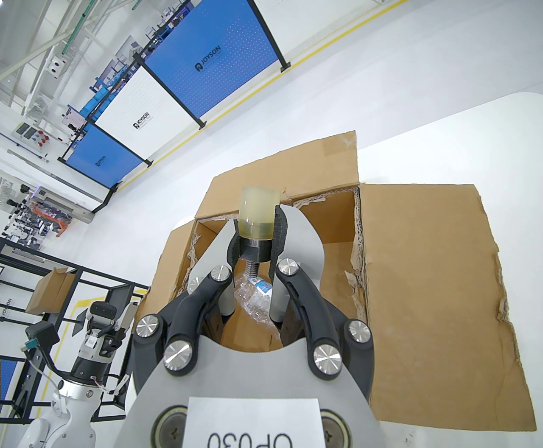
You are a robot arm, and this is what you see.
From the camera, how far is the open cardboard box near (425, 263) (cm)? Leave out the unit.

18.4

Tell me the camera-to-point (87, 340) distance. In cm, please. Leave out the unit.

37.0

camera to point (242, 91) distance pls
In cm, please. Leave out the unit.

275.9

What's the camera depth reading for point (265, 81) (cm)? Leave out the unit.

263.1

